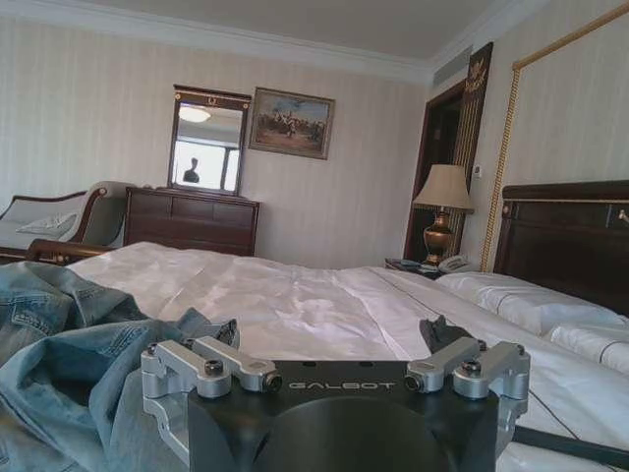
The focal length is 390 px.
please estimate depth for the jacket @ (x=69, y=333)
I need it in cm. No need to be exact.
46cm
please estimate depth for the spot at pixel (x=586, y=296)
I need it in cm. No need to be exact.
170cm
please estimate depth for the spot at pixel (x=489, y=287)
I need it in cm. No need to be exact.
176cm
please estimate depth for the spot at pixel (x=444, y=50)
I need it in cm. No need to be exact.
359cm
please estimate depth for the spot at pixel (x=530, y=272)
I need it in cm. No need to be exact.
209cm
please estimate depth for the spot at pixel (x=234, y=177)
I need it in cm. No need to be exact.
386cm
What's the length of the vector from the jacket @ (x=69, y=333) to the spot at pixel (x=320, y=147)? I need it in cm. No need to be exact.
366cm
